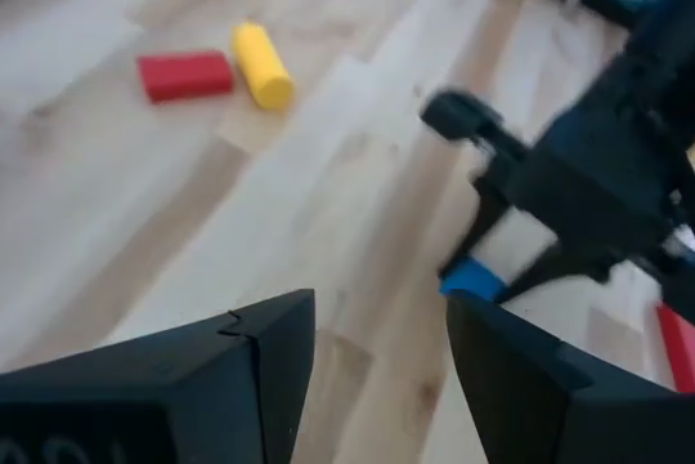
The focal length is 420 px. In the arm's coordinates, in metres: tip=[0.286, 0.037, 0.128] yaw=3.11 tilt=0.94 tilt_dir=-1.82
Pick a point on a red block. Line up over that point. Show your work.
Red block: at (192, 75)
Spot straight below the gripper: (293, 402)
Error right in the picture ≈ -0.089 m
Error up in the picture ≈ 0.207 m
Picture right, in the arm's axes = (cos(yaw), sin(yaw)) = (cos(3.11), sin(3.11)) = (-1.000, 0.032)
Picture up, in the arm's axes = (-sin(yaw), cos(yaw)) = (-0.032, -1.000)
Move = error right · picture right + error up · picture up = -0.089 · (-1.000, 0.032) + 0.207 · (-0.032, -1.000) = (0.082, -0.210) m
New position = tip + move = (0.286, 0.037) + (0.082, -0.210) = (0.368, -0.173) m
Distance to move = √(0.082² + (-0.210)²) = 0.225 m
Already lined up (within 0.02 m)? 0.225 ≥ 0.02, so no
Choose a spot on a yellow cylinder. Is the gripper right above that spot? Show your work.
Yellow cylinder: at (264, 71)
Spot straight below the gripper: (293, 402)
Error right in the picture ≈ -0.041 m
Error up in the picture ≈ 0.212 m
Picture right, in the arm's axes = (cos(yaw), sin(yaw)) = (cos(3.11), sin(3.11)) = (-1.000, 0.032)
Picture up, in the arm's axes = (-sin(yaw), cos(yaw)) = (-0.032, -1.000)
Move = error right · picture right + error up · picture up = -0.041 · (-1.000, 0.032) + 0.212 · (-0.032, -1.000) = (0.034, -0.213) m
New position = tip + move = (0.286, 0.037) + (0.034, -0.213) = (0.320, -0.176) m
Distance to move = √(0.034² + (-0.213)²) = 0.216 m
Lined up (within 0.02 m)? 0.216 ≥ 0.02, so no
